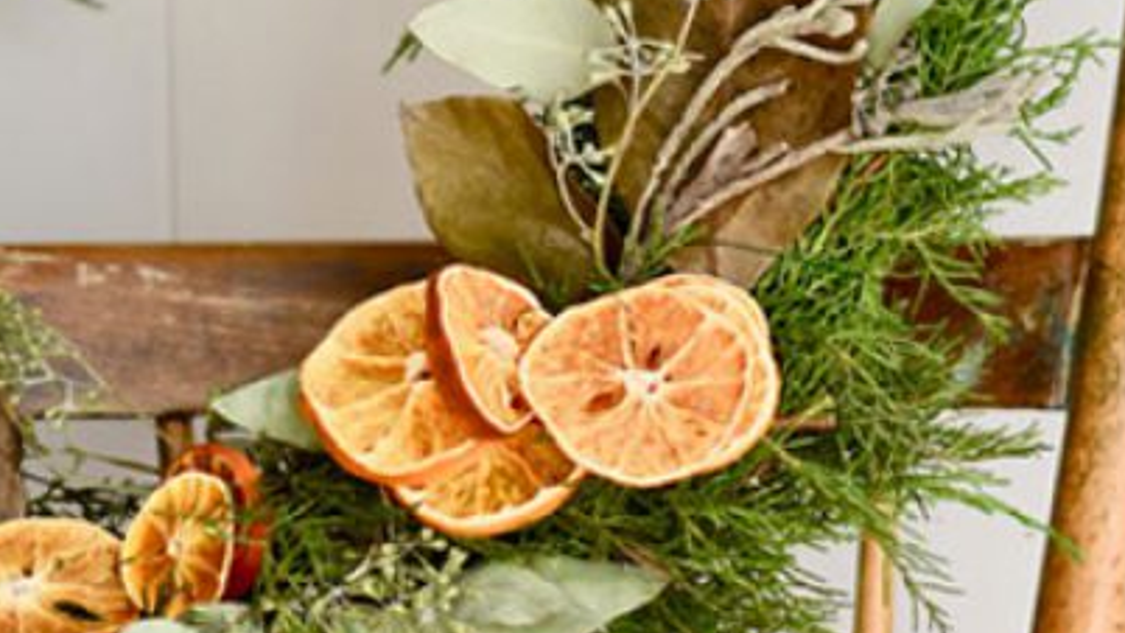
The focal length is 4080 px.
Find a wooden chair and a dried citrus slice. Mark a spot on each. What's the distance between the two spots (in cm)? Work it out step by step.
Wooden chair: pixel (191, 323), depth: about 101.2 cm
Dried citrus slice: pixel (647, 382), depth: about 94.0 cm
Offset in the image plane: about 10.9 cm
Depth offset = 101.2 - 94.0 = 7.2 cm
Distance = sqrt(offset in the image plane^2 + depth offset^2) = sqrt(10.9^2 + 7.2^2) = 13.1 cm
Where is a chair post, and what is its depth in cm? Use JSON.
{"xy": [1123, 371], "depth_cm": 102.4}
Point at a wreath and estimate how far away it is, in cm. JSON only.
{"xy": [577, 189], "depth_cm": 97.7}
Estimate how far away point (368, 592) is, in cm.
94.3
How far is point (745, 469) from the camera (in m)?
0.955
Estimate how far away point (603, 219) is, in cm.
96.3
